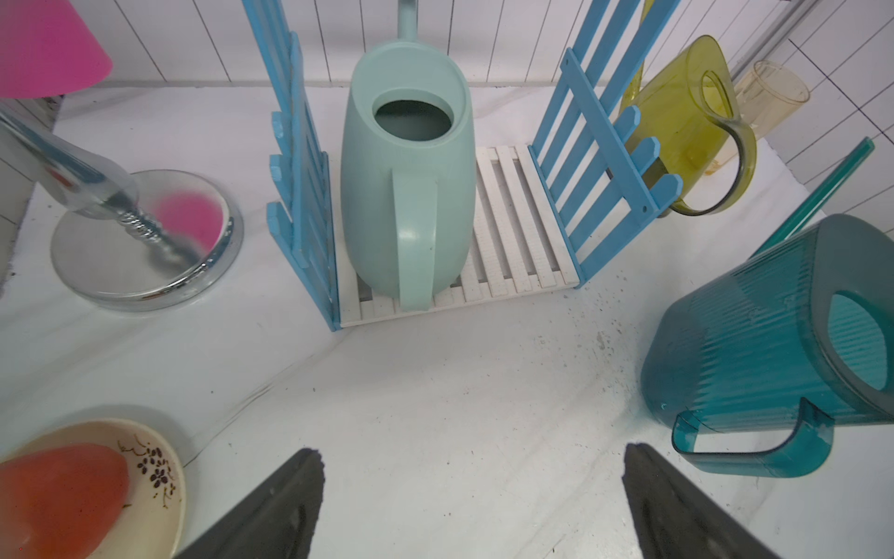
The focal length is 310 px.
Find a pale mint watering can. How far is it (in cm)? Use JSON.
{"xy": [408, 148], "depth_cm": 19.3}
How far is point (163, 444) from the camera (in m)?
0.239
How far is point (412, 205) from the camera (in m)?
0.194
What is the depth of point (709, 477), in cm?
32.7
